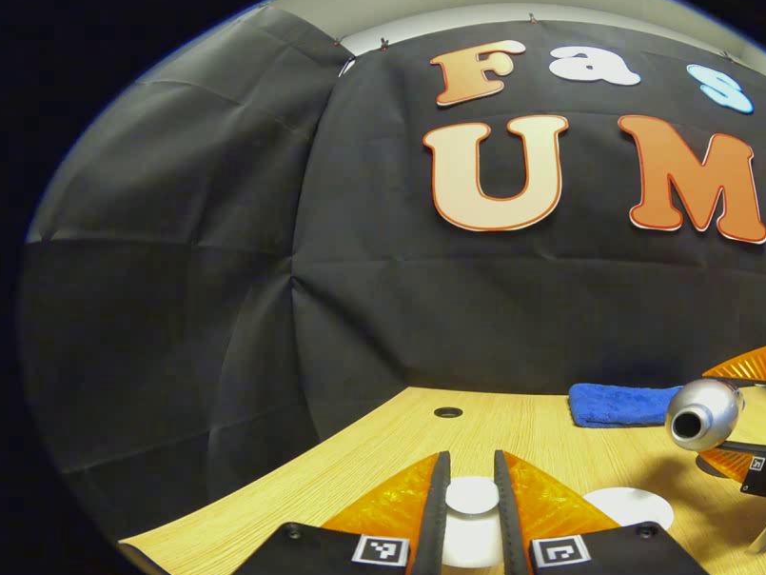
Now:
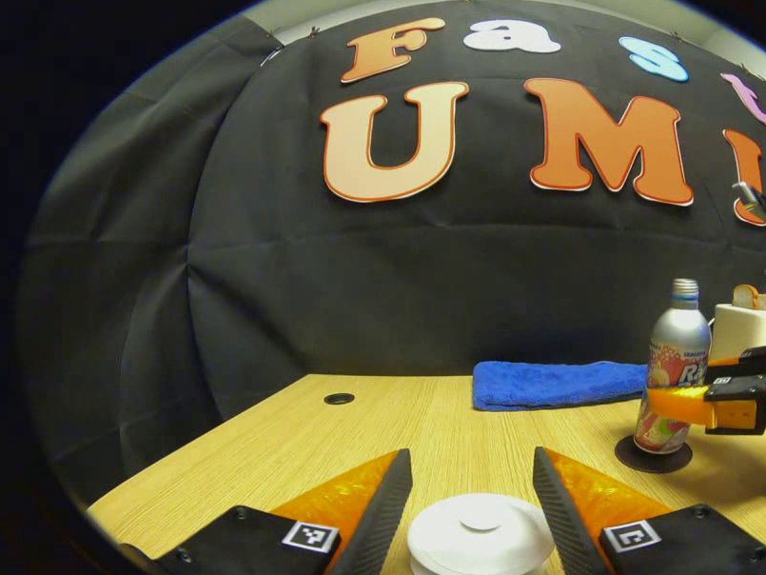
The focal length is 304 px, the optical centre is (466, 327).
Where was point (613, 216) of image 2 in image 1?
[699, 254]
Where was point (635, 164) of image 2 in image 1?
[718, 204]
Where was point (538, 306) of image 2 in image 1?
[632, 334]
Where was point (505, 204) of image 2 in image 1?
[606, 239]
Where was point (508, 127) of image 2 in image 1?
[605, 163]
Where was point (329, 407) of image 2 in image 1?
[441, 420]
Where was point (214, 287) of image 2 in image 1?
[320, 300]
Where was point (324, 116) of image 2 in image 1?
[427, 140]
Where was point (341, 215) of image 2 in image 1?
[451, 241]
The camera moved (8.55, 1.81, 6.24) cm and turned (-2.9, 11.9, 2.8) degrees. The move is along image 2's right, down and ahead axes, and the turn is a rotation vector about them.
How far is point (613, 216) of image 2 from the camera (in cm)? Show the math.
Match in image 1: (699, 254)
Lens distortion: too large to triangulate
Depth by eye ≈ 49.8 cm
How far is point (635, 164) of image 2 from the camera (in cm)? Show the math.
Match in image 1: (718, 204)
Lens distortion: too large to triangulate
Depth by eye ≈ 44.8 cm
